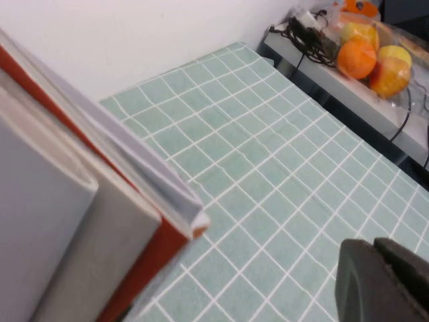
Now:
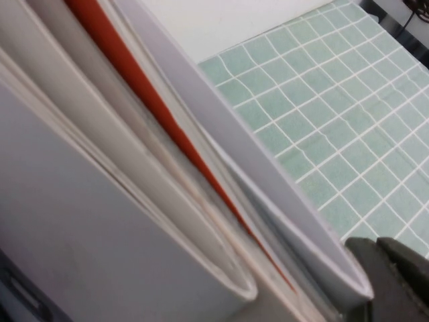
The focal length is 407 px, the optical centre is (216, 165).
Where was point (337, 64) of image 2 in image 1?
[233, 102]
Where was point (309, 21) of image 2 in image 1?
[204, 64]
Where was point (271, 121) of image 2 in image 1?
[168, 157]
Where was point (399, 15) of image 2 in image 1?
[291, 57]
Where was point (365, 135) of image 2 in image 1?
[261, 166]
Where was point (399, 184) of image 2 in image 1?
[296, 210]
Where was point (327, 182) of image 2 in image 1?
[226, 213]
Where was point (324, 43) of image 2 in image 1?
[220, 83]
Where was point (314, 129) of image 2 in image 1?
[212, 162]
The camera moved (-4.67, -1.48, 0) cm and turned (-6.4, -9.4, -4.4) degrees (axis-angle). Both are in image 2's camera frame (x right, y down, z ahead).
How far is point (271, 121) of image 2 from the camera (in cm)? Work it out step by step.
In image 1: (168, 157)
Lens distortion: small
Corrected for the turn = (168, 157) rotated by (6.4, 9.4, 4.4) degrees = (237, 110)
Disparity in x = 237 - 271 = -34 px
Pixels from centre = 237 - 216 = 21 px
Depth = (focal length × move right - pixels from centre × move ahead) / disparity = (407 × (-4.67) - 21 × 0) / (-34) = (-1900.69 - 0) / (-34) = -1900.69 / (-34) = 55.9 cm
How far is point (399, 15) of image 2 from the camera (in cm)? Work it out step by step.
In image 1: (291, 57)
Lens distortion: small
Corrected for the turn = (291, 57) rotated by (6.4, 9.4, 4.4) degrees = (378, 9)
Disparity in x = 378 - 399 = -21 px
Pixels from centre = 378 - 216 = 162 px
Depth = (focal length × move right - pixels from centre × move ahead) / disparity = (407 × (-4.67) - 162 × 0) / (-21) = (-1900.69 - 0) / (-21) = -1900.69 / (-21) = 90.5 cm
